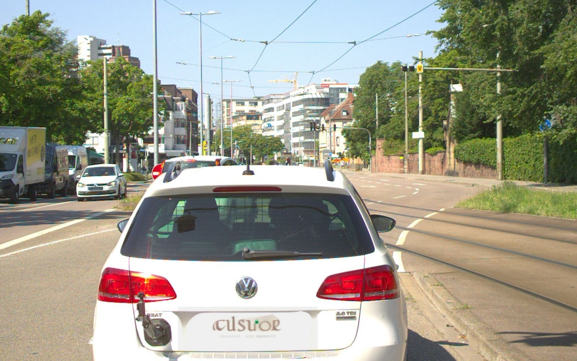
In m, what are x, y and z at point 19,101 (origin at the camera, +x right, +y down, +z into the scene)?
(-12.23, -3.56, 56.95)

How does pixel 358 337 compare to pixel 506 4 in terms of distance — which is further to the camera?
pixel 506 4

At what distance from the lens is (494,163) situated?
79.9m

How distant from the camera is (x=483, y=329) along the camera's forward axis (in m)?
10.5

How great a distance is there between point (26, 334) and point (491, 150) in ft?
229

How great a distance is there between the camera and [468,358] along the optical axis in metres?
9.62

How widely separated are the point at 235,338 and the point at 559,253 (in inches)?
544

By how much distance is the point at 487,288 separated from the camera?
13.9 metres

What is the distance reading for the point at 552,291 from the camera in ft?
44.7

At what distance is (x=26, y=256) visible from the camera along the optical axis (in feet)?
64.9

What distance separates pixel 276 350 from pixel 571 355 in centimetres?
366

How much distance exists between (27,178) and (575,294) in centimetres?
3962

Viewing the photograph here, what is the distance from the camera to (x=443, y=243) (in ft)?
71.9

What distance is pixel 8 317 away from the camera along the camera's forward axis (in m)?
12.2

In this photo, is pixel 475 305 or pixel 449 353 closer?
pixel 449 353

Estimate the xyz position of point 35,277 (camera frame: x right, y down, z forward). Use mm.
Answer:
(-3274, 1249, 16191)

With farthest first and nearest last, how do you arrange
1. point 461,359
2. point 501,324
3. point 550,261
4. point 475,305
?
point 550,261
point 475,305
point 501,324
point 461,359

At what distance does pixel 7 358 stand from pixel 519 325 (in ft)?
13.9

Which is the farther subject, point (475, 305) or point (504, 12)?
point (504, 12)

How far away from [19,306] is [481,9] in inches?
1591

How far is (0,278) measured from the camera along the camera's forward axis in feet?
53.1

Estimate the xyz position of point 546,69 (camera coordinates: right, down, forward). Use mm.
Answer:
(11190, -4791, 54503)

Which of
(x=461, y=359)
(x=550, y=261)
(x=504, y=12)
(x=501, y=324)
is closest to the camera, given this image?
(x=461, y=359)
